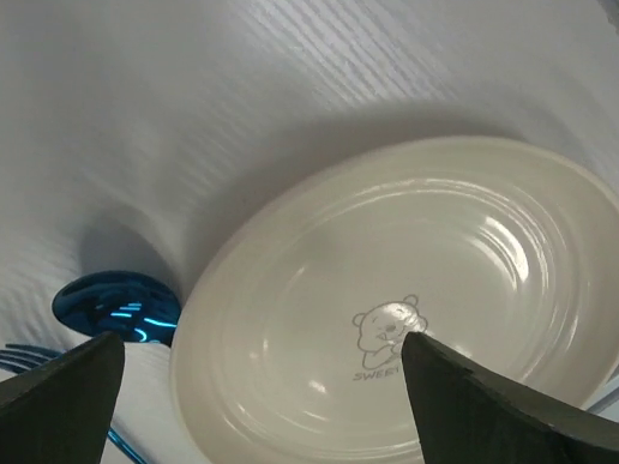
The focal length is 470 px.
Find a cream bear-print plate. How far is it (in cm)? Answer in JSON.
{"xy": [487, 245], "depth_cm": 20.2}
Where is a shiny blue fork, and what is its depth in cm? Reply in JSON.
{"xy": [16, 359], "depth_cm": 19.8}
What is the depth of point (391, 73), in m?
0.160
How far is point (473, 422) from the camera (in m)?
0.100
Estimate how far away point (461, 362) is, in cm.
11.5
